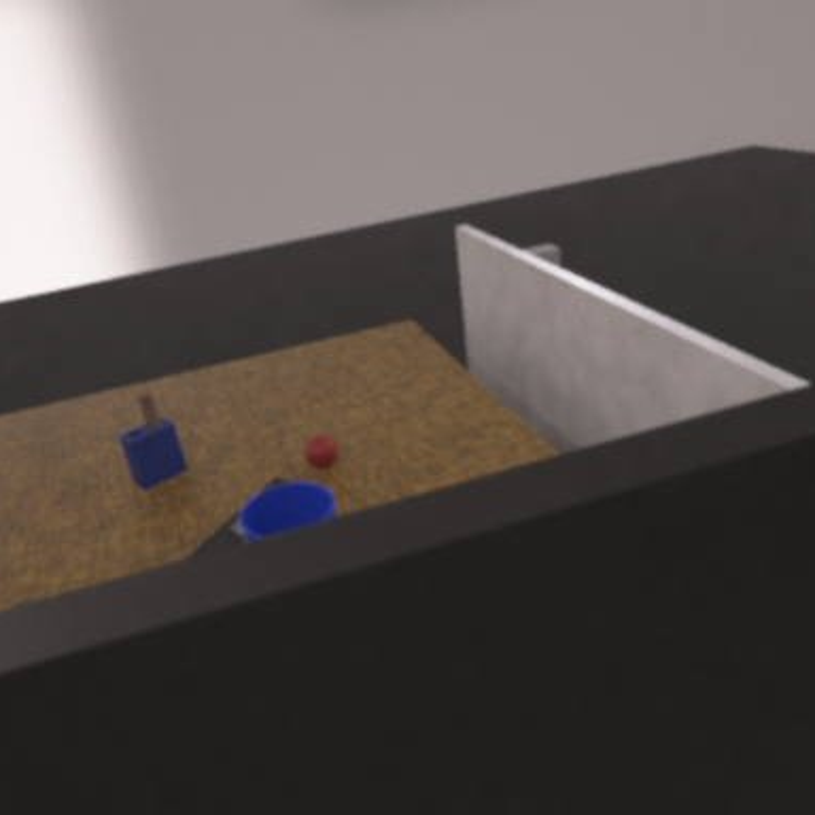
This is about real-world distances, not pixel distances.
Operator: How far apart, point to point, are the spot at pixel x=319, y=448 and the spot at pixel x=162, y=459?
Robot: 21.1 centimeters
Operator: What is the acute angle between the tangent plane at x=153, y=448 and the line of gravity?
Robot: 0 degrees
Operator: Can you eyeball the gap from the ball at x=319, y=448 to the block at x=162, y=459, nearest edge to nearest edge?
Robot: 16.8 centimeters
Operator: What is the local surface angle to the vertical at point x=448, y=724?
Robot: 0 degrees
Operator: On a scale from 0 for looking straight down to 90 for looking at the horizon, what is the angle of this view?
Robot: 63 degrees
